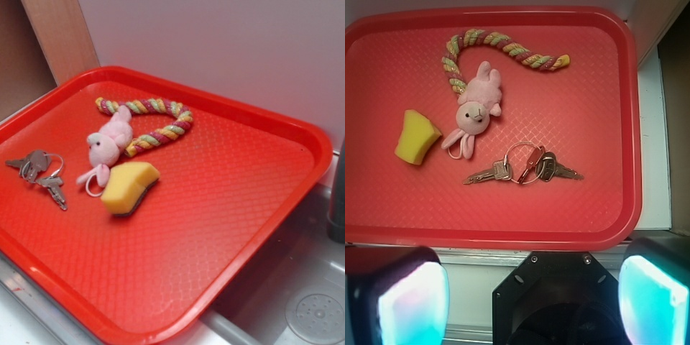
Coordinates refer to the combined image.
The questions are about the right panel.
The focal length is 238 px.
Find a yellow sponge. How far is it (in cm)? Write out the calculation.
Position in the image: (417, 136)
Edges: (398, 157), (426, 118)
Size in pixels = √((426 - 398)² + (157 - 118)²) = 48 px
True size ≈ 6.3 cm
Distance = focal length · true size / size in pixels = 238 · 6.3 / 48 = 31.2 cm
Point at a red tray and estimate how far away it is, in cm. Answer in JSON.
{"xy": [595, 208], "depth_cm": 32.0}
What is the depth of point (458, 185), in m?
0.323
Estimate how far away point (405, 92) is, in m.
0.336
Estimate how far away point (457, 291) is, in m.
0.337
